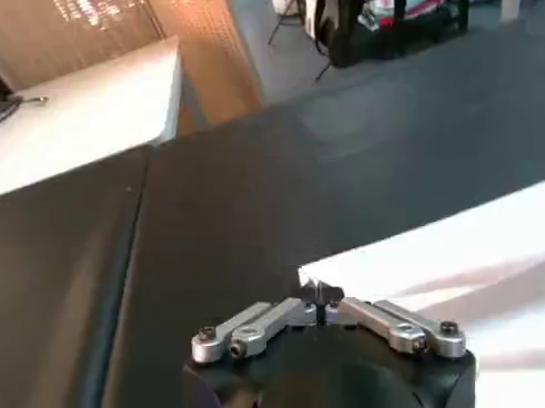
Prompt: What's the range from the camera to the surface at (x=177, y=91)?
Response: 77.0 centimeters, roughly.

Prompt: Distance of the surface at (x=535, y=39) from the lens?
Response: That's 44.5 centimeters.

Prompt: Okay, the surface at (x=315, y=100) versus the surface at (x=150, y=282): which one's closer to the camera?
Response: The surface at (x=150, y=282) is the nearer one.

